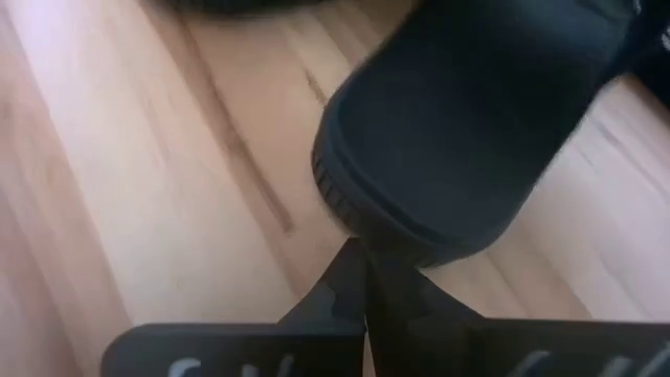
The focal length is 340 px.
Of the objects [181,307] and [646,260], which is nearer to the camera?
[181,307]

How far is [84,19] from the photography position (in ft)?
0.396

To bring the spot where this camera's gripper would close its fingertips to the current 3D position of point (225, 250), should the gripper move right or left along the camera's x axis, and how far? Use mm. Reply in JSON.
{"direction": "left", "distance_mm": 42}

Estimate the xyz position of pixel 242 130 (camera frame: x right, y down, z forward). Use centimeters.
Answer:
(-3.1, -2.0, 11.8)

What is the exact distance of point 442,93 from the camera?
13.5cm

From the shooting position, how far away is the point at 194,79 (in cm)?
12.2

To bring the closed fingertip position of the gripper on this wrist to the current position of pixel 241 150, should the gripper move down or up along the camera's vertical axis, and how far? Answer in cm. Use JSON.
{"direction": "up", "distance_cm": 3.2}

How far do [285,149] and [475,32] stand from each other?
0.343 feet

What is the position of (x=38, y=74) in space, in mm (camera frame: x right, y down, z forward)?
(-95, -37, 108)

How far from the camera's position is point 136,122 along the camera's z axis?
11.0 centimetres

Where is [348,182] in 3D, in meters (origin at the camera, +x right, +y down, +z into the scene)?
(0.005, -0.002, 0.110)

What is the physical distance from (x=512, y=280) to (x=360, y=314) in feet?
0.279

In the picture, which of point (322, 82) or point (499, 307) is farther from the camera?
point (322, 82)

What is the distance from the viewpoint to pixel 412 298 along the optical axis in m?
0.066

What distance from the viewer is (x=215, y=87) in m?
0.123

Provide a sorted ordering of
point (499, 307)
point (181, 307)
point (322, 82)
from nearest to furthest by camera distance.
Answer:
point (181, 307) < point (499, 307) < point (322, 82)

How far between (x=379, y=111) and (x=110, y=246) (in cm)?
9.5

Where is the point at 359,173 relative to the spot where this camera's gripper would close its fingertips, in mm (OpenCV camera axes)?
(-2, -24, 1)

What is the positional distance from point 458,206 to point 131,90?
11.8cm

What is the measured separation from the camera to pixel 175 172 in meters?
0.106

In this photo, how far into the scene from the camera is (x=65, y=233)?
0.302ft

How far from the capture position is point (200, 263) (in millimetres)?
97

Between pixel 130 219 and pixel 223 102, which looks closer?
pixel 130 219

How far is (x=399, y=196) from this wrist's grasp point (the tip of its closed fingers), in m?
0.020

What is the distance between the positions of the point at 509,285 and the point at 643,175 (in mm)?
106

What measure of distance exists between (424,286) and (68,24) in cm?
14.5

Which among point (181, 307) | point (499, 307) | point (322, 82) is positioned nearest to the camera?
point (181, 307)
